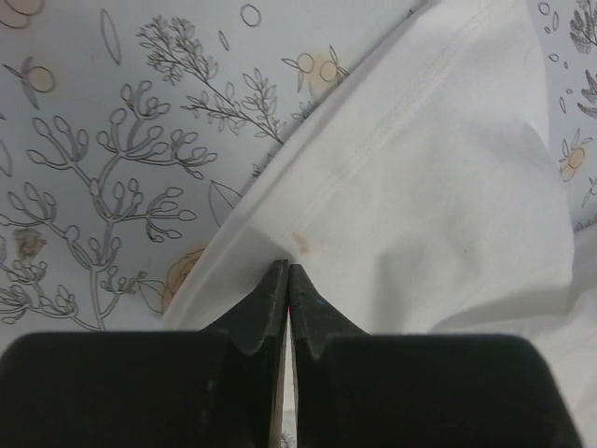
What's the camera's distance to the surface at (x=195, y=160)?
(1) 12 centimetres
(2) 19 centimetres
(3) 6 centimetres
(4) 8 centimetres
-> (1) 12 centimetres
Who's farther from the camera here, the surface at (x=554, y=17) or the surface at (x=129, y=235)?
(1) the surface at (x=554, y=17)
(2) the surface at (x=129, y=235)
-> (1) the surface at (x=554, y=17)
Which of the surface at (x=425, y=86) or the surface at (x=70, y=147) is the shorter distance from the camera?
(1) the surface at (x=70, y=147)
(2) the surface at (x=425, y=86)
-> (1) the surface at (x=70, y=147)
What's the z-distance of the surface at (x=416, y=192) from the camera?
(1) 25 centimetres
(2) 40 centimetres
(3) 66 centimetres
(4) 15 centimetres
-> (4) 15 centimetres
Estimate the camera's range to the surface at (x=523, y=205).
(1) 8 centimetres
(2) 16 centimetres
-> (2) 16 centimetres
